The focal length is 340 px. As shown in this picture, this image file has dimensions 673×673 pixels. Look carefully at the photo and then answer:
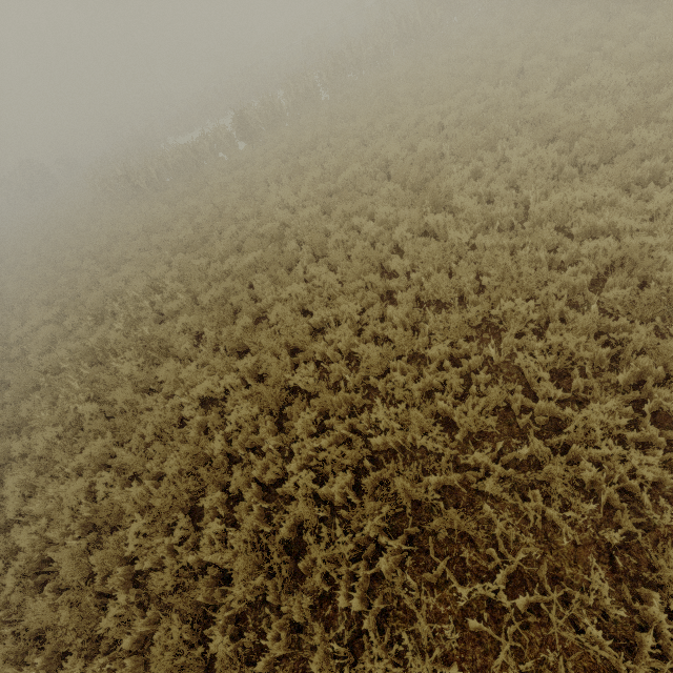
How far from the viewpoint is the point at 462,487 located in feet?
14.4

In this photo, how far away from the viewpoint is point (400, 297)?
6641 mm

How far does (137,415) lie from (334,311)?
4.81 meters

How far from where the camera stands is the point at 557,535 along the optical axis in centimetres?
374

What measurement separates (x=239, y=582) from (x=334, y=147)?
44.9 feet

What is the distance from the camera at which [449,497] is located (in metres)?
4.37

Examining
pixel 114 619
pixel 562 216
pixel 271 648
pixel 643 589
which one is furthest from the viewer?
pixel 562 216

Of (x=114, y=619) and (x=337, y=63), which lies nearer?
(x=114, y=619)

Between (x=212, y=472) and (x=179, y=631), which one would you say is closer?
(x=179, y=631)

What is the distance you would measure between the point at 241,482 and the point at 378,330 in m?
3.46

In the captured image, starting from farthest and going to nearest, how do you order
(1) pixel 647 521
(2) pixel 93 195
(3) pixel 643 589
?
(2) pixel 93 195, (1) pixel 647 521, (3) pixel 643 589

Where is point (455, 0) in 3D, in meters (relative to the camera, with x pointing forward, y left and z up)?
(18.20, -6.46, 18.17)

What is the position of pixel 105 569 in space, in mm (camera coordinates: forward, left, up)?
(5414, 3714, -3748)

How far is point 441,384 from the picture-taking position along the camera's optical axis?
17.9 ft

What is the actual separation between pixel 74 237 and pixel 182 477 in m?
20.4

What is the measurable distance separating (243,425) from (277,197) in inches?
360

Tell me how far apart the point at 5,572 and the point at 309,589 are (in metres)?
5.34

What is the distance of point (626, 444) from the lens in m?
4.04

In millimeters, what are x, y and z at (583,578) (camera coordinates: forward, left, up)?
(3457, -2533, -2490)

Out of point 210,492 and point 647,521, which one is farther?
point 210,492

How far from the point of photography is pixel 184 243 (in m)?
12.6

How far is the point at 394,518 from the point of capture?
4453 mm

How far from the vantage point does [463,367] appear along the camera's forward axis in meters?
5.19
